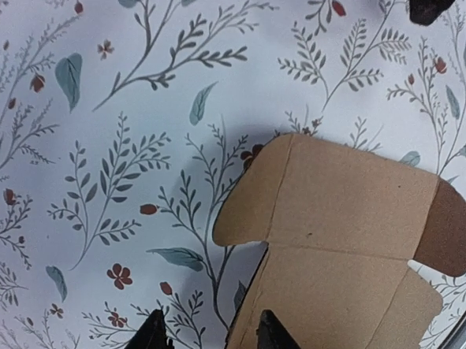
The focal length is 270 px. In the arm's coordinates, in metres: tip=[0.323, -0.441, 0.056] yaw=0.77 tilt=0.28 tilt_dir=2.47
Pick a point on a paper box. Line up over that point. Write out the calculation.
Paper box: pixel (344, 214)
Where the gripper would land: (216, 264)
Gap right in the picture ≈ 0.070 m
Gap up in the picture ≈ 0.029 m
Picture right, in the arm's axes = (cos(yaw), sin(yaw)) = (cos(0.77), sin(0.77)) = (0.718, 0.696)
Picture up, in the arm's axes = (-sin(yaw), cos(yaw)) = (-0.696, 0.718)
Move = gap right * picture right + gap up * picture up = 0.070 * (0.718, 0.696) + 0.029 * (-0.696, 0.718) = (0.030, 0.070) m
Goal = tip + move = (0.323, -0.441) + (0.030, 0.070) = (0.353, -0.371) m
Distance to move = sqrt(0.030^2 + 0.070^2) = 0.076 m
Lined up already (within 0.02 m)? 0.076 >= 0.02, so no
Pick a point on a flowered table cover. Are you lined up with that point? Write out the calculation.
Flowered table cover: pixel (116, 118)
Where the gripper would land: (216, 264)
Gap right in the picture ≈ -0.054 m
Gap up in the picture ≈ 0.080 m
Picture right, in the arm's axes = (cos(yaw), sin(yaw)) = (cos(0.77), sin(0.77)) = (0.718, 0.696)
Picture up, in the arm's axes = (-sin(yaw), cos(yaw)) = (-0.696, 0.718)
Move = gap right * picture right + gap up * picture up = -0.054 * (0.718, 0.696) + 0.080 * (-0.696, 0.718) = (-0.094, 0.020) m
Goal = tip + move = (0.323, -0.441) + (-0.094, 0.020) = (0.229, -0.421) m
Distance to move = sqrt((-0.094)^2 + 0.020^2) = 0.096 m
Lined up (within 0.02 m)? 0.096 >= 0.02, so no
